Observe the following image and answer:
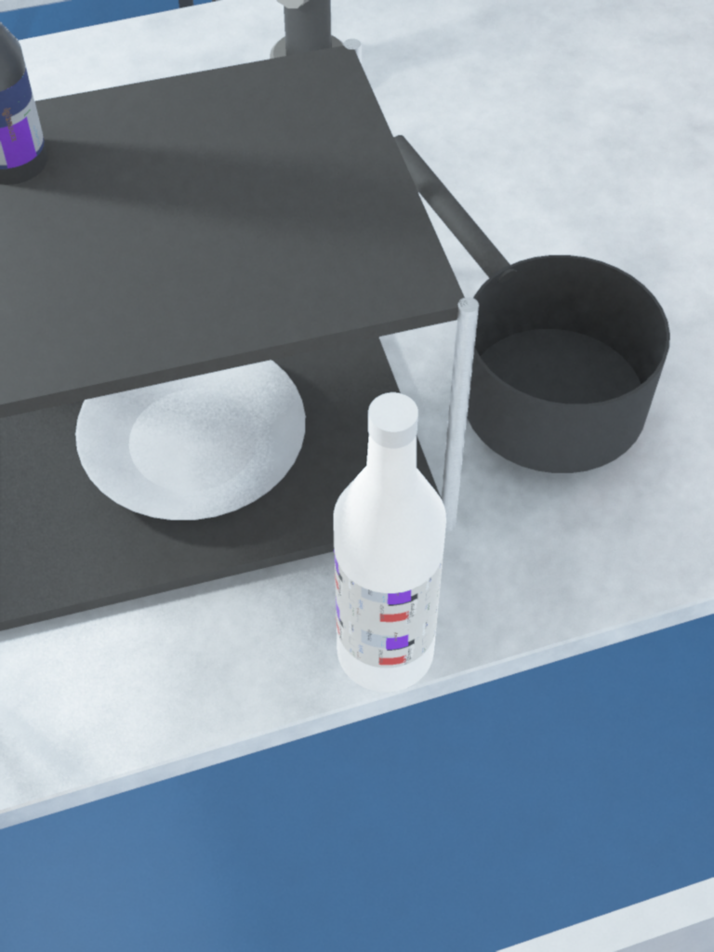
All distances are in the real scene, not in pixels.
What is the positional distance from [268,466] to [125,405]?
143 millimetres

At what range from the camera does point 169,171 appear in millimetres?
993

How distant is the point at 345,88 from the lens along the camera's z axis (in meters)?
1.047

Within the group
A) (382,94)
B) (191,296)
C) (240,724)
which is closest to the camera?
(191,296)

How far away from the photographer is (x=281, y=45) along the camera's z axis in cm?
144.9

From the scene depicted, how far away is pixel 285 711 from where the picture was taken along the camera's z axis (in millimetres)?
1037

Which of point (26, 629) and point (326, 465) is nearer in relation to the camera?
point (26, 629)

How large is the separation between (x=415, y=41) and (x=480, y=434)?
554mm

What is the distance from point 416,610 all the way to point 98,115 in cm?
44.4

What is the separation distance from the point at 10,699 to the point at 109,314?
325mm

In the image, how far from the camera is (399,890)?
169.7 cm

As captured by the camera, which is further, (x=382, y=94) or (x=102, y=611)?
(x=382, y=94)

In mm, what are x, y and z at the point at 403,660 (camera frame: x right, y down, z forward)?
(35, 137, 1009)

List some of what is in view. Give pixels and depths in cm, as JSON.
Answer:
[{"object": "plate", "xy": [193, 442], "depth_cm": 116.5}]

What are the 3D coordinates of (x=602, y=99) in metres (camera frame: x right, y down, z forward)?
(0.263, -0.402, 1.450)

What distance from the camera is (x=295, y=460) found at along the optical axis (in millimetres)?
1158

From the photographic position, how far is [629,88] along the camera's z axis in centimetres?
146.1

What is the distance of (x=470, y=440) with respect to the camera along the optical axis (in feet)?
3.895
